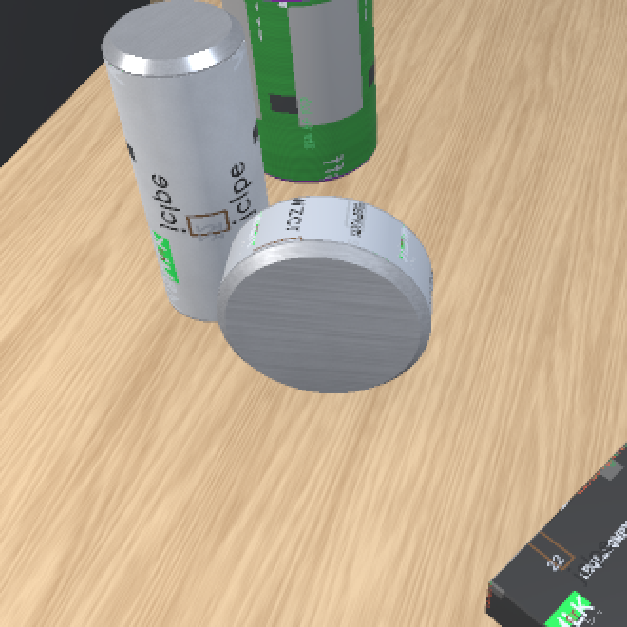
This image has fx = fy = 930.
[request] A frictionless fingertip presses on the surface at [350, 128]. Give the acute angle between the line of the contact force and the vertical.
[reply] 90°
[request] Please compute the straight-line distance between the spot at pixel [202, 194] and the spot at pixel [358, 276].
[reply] 8 cm
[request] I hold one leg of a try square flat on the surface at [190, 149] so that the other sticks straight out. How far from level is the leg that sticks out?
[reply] 0°
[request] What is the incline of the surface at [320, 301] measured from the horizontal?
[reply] 90°
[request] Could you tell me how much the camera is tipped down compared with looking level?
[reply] 45°
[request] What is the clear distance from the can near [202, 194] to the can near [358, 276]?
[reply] 1 cm
